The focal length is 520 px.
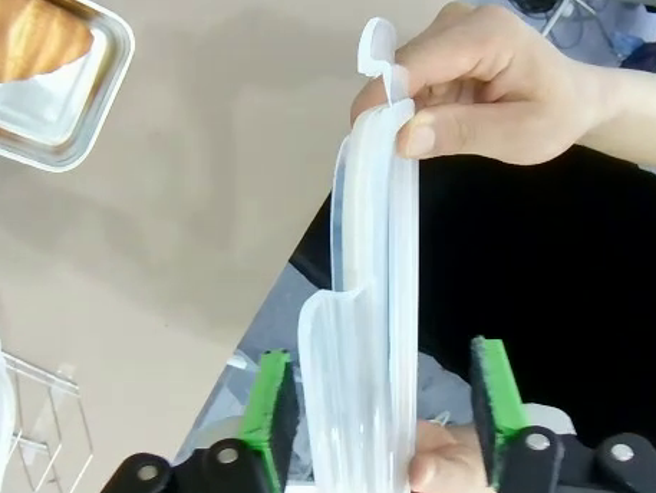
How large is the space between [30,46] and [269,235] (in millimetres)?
318

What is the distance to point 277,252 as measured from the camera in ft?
1.898

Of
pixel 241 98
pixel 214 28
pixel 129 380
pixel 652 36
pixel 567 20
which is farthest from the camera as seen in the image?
pixel 652 36

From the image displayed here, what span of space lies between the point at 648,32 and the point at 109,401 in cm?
326.2

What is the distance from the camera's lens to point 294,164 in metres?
0.551

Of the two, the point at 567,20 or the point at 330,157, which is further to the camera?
the point at 567,20

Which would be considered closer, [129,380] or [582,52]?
[129,380]

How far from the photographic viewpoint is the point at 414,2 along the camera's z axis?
1.827 ft

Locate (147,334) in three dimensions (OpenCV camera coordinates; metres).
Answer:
(-0.190, 0.090, 0.519)

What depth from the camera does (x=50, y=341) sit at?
18.02 inches

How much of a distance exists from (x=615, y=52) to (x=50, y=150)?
2.946 meters

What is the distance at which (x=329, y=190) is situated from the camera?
58.9 centimetres

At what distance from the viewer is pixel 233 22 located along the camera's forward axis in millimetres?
452

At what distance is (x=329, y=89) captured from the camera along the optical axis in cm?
54.0

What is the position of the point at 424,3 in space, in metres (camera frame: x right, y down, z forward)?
(0.109, -0.288, 0.565)

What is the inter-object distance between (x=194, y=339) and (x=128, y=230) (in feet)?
0.494

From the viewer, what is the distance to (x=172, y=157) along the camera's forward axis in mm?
471

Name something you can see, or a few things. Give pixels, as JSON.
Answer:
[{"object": "clear plastic lid", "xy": [376, 230]}]
